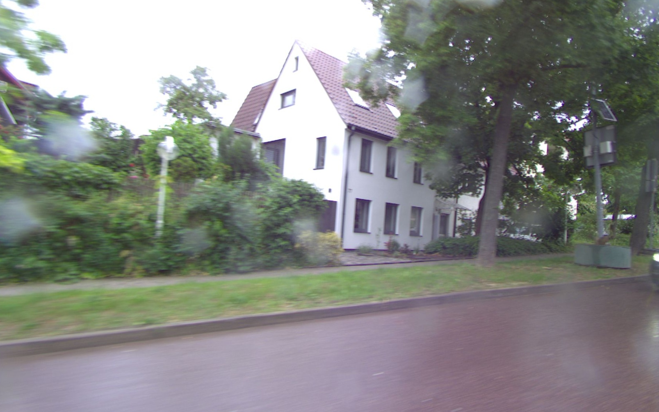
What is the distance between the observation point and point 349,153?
53.3 ft

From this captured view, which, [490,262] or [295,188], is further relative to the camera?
[295,188]

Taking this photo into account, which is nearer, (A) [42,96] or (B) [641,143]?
(A) [42,96]

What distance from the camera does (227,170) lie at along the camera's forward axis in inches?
538

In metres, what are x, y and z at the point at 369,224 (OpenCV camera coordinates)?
(1.82, 0.79, 17.10)

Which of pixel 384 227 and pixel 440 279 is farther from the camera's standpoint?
pixel 384 227

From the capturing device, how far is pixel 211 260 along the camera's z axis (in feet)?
31.3

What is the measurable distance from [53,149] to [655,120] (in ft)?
60.9

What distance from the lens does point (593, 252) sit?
916cm

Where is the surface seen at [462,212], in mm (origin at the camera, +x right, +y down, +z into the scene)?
(6575, 291, 18597)

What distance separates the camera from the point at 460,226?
59.5ft

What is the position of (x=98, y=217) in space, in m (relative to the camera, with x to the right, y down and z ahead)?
(-4.96, 0.24, 8.51)

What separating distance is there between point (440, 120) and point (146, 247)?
7520 mm

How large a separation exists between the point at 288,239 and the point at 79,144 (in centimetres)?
737

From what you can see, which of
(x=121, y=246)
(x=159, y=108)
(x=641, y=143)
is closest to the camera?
(x=121, y=246)

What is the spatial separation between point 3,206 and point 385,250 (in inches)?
436

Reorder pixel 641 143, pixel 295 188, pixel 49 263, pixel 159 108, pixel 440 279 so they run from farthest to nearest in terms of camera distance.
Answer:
pixel 159 108, pixel 641 143, pixel 295 188, pixel 49 263, pixel 440 279

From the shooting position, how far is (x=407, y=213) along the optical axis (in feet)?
61.6

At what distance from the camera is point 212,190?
9.52 metres

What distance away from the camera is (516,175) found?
15.4 metres

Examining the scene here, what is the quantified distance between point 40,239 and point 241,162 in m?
6.66

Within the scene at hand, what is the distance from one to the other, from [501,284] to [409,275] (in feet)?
5.46

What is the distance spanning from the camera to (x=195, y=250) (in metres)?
9.55
